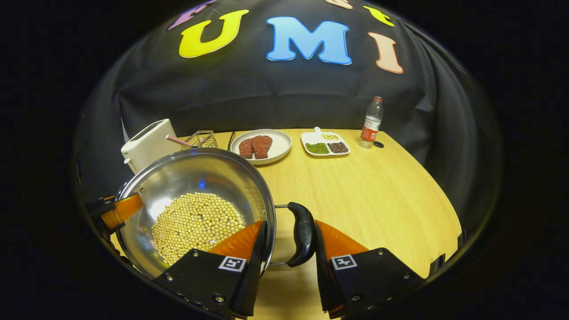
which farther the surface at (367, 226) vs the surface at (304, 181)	The surface at (304, 181).
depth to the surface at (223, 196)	219mm.
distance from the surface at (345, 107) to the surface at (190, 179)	637mm.
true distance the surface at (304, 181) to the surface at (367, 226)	205mm.
